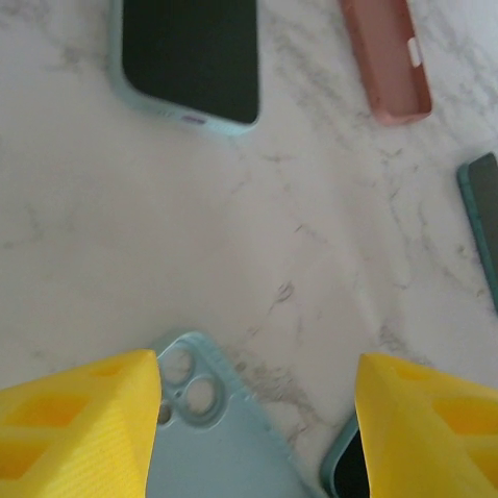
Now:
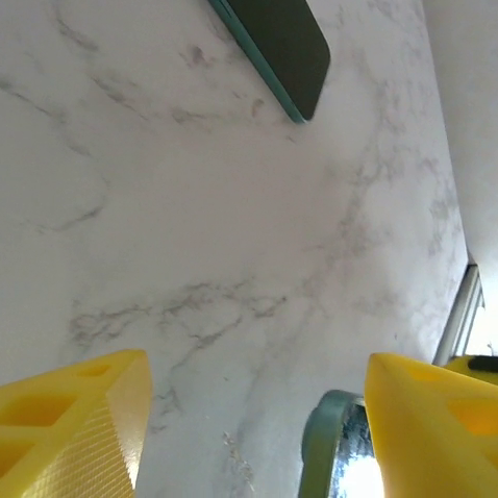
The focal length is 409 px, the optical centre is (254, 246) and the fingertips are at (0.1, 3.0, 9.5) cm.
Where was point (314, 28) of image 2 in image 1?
out of view
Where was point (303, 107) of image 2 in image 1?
out of view
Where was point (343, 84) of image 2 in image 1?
out of view
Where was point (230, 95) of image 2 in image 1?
[469, 277]
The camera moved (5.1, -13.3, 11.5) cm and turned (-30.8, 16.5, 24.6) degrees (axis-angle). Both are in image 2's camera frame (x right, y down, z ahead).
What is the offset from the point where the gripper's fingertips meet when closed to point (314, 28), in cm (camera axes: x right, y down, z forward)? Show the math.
Match in image 1: out of view, so can't triangulate
Depth by eye ≈ 25.7 cm
Right of the camera = (x − centre x) × depth / focal length = (314 − 254) × 25.7 / 409 = 3.8 cm
Down from the camera = (y − centre y) × depth / focal length = (28 − 246) × 25.7 / 409 = -13.7 cm
Offset = (right, down, depth) − fingertips = (3.8, -13.7, 25.7) − (0.1, 3.0, 9.5) = (3.7, -16.7, 16.2) cm
Is that point where the fingertips would close? no
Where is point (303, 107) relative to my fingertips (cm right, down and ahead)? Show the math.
Match in image 1: out of view, so can't triangulate
Depth by eye ≈ 24.4 cm
Right of the camera = (x − centre x) × depth / focal length = (303 − 254) × 24.4 / 409 = 2.9 cm
Down from the camera = (y − centre y) × depth / focal length = (107 − 246) × 24.4 / 409 = -8.3 cm
Offset = (right, down, depth) − fingertips = (2.9, -8.3, 24.4) − (0.1, 3.0, 9.5) = (2.8, -11.3, 14.9) cm
Is that point where the fingertips would close? no
